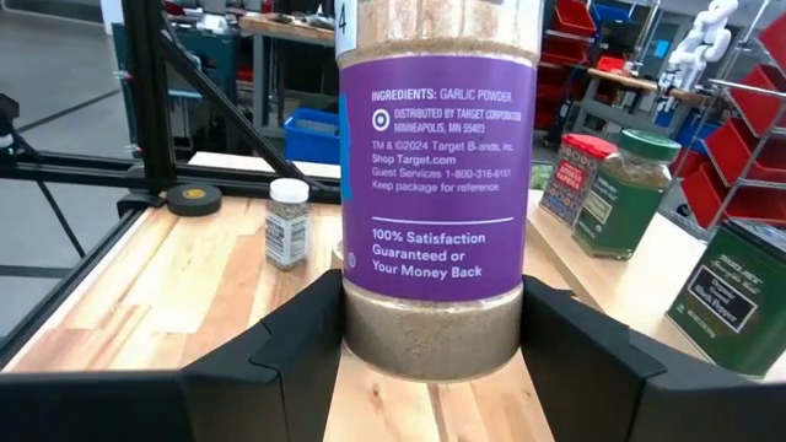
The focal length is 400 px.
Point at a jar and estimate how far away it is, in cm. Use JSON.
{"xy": [631, 182], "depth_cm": 31.9}
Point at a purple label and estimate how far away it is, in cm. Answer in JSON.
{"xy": [437, 111], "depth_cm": 7.9}
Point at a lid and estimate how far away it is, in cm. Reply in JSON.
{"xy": [287, 188], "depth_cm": 47.4}
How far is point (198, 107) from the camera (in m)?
2.514
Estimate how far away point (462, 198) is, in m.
0.082
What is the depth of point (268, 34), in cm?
220.9
